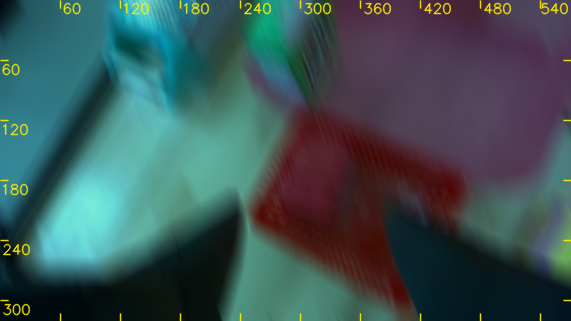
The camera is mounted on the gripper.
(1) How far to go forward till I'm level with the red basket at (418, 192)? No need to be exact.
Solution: approx. 6 inches
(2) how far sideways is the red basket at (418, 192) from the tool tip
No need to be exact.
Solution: right 4 inches
